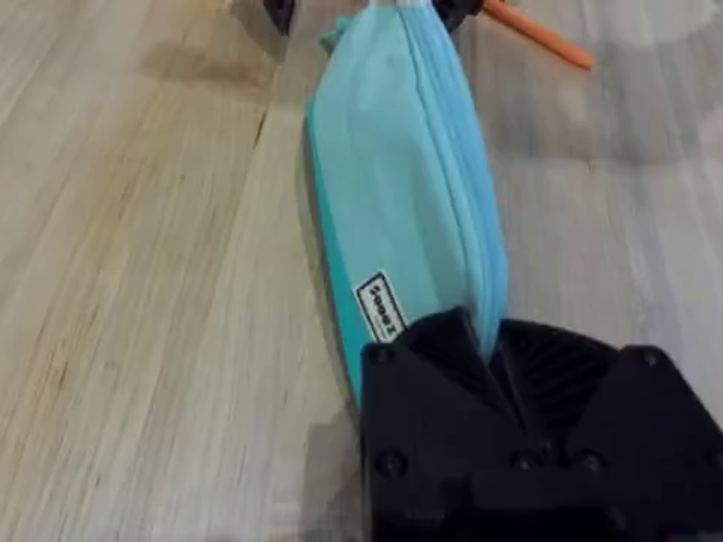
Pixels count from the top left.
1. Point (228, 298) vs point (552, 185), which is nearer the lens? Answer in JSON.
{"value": "point (228, 298)"}
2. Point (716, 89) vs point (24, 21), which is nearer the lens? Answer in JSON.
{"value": "point (24, 21)"}
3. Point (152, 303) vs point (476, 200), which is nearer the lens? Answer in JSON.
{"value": "point (476, 200)"}
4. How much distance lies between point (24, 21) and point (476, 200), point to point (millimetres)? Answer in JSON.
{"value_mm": 324}
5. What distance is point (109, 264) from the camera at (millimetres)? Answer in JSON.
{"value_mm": 273}
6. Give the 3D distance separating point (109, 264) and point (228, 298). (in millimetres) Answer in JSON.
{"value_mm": 62}
